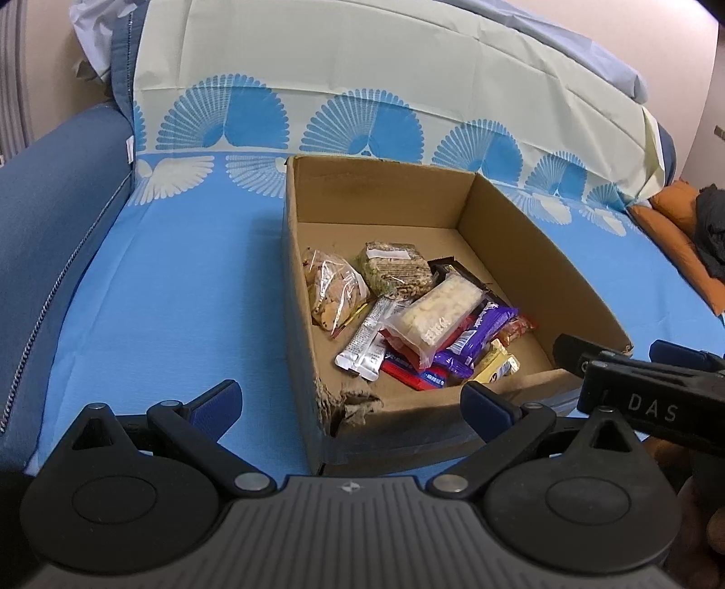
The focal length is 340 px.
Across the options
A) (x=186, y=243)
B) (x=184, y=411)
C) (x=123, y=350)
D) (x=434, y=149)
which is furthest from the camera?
(x=434, y=149)

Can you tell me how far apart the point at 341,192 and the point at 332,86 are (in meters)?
0.32

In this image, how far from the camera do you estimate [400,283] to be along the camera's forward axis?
1.157 feet

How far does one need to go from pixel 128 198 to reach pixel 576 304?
720 mm

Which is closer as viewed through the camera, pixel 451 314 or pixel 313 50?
pixel 451 314

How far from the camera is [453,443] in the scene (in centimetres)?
22.7

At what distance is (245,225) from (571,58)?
992 mm

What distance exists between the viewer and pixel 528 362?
333mm

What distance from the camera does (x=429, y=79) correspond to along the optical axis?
1.988ft

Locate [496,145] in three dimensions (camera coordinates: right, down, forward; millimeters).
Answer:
(354, -392, 722)

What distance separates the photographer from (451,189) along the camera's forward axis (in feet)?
1.52

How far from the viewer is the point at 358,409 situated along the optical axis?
162 millimetres

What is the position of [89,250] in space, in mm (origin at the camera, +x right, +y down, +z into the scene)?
(-386, -76, 374)

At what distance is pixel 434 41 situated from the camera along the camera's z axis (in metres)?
0.56

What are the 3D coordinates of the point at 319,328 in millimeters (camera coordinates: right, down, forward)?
(-34, 25, 322)

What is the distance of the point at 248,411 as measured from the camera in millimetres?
282

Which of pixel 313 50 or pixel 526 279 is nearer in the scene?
pixel 526 279

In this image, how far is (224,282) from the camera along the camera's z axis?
0.39 m

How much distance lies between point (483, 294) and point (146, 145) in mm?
662

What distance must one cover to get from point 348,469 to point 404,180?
14.56 inches

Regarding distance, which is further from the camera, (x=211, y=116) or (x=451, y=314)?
(x=211, y=116)

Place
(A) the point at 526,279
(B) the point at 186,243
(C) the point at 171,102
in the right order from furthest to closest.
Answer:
(C) the point at 171,102 → (B) the point at 186,243 → (A) the point at 526,279

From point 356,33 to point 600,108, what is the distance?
0.78 m
